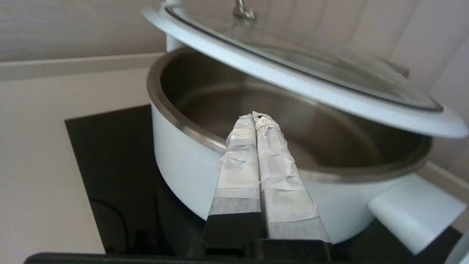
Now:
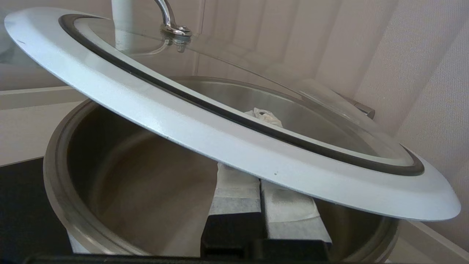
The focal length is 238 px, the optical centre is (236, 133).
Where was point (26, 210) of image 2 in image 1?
[124, 149]
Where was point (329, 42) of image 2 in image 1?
[367, 9]
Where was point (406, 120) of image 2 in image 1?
[440, 79]
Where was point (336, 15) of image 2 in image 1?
out of view
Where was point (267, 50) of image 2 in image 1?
[304, 21]
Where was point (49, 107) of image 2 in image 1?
[116, 78]
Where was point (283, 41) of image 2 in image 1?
[320, 11]
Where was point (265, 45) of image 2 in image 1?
[302, 16]
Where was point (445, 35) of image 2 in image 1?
out of view
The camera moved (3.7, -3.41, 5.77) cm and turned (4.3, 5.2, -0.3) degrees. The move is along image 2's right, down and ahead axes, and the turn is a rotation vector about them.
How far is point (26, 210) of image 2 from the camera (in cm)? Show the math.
Match in image 1: (124, 149)
Lens distortion: small
Corrected for the turn = (124, 149) rotated by (-4.3, -5.2, 0.3) degrees = (95, 168)
Disparity in x = 95 − 26 = 69 px
Pixels from centre = 95 − 236 = -141 px
Depth = (focal length × move right − pixels from centre × move ahead) ÷ disparity = (238 × 3.7 − (-141) × 5.77) ÷ 69 = (880.6 − (-813.57)) ÷ 69 = 1694.17 ÷ 69 = 24.6 cm
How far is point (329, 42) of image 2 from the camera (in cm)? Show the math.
Match in image 1: (367, 9)
Lens distortion: small
Corrected for the turn = (367, 9) rotated by (-4.3, -5.2, 0.3) degrees = (337, 36)
Disparity in x = 337 − 329 = 8 px, too small to triangulate
Depth ≈ 37.7 cm
